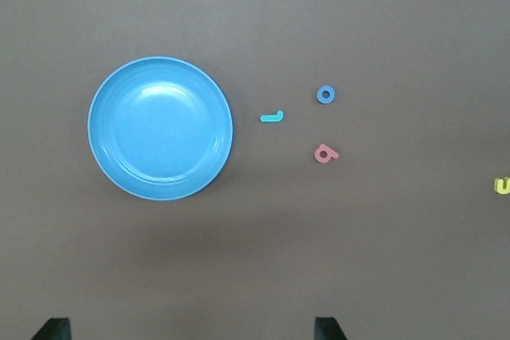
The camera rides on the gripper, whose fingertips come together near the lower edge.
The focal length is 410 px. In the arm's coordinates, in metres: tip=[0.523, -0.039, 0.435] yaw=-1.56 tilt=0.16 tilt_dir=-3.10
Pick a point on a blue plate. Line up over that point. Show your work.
Blue plate: at (159, 125)
Where the gripper would land: (211, 138)
Offset right in the image ≈ -0.073 m
Offset up in the image ≈ 0.021 m
Image right, in the arm's axes = (cos(yaw), sin(yaw)) = (cos(-1.56), sin(-1.56)) = (0.011, -1.000)
Image up, in the arm's axes = (-sin(yaw), cos(yaw)) = (1.000, 0.011)
Move = offset right × image right + offset up × image up = -0.073 × (0.011, -1.000) + 0.021 × (1.000, 0.011) = (0.020, 0.073) m
Target = tip + move = (0.523, -0.039) + (0.020, 0.073) = (0.543, 0.034) m
Distance to move = √(0.020² + 0.073²) = 0.076 m
Lined up before moving (within 0.02 m)? 0.076 ≥ 0.02, so no
